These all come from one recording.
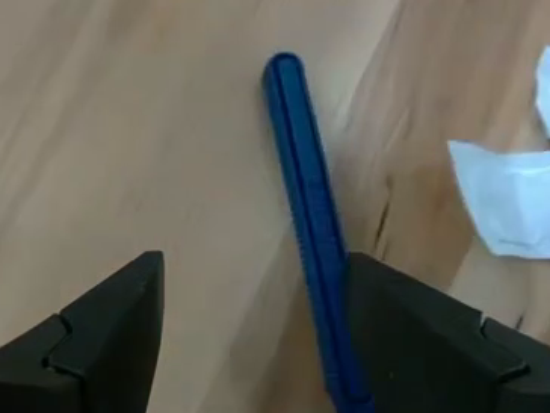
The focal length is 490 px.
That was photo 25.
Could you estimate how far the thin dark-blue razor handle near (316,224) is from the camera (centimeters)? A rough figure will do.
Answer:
That's 12 centimeters.
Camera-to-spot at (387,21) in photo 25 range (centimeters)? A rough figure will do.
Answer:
14 centimeters or so.
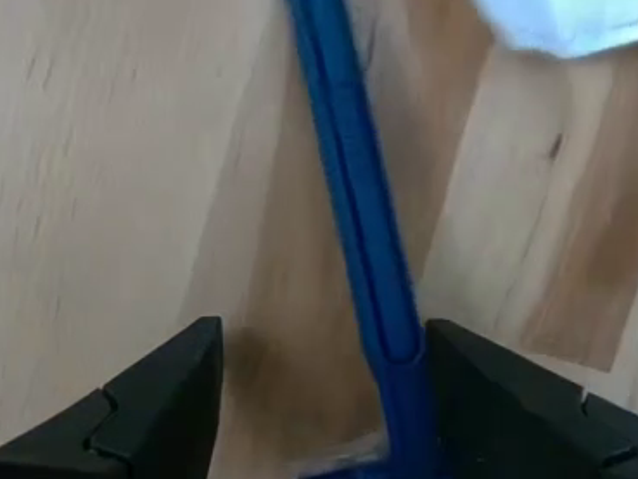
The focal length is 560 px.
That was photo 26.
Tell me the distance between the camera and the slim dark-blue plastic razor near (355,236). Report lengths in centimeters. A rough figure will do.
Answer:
The depth is 10 centimeters.
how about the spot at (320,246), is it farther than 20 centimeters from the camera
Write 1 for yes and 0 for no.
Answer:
0
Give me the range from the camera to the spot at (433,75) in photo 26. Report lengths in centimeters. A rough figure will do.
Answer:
The camera is 11 centimeters from the spot at (433,75) in photo 26.
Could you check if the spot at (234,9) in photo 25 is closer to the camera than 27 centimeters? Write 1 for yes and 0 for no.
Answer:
1
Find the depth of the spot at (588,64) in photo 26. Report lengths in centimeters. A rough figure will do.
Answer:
Depth: 12 centimeters.
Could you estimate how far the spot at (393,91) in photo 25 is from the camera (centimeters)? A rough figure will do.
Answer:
Roughly 14 centimeters from the viewpoint.
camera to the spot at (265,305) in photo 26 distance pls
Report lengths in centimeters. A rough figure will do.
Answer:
11 centimeters, roughly.
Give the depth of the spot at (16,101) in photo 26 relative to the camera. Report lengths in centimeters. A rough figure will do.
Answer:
Its depth is about 10 centimeters.
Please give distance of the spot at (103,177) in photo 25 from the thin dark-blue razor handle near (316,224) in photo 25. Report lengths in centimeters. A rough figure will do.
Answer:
Around 6 centimeters.
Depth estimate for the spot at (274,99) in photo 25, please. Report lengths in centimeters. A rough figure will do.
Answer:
Around 13 centimeters.
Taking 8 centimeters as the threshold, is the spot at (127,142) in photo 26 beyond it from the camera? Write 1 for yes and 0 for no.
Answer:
1
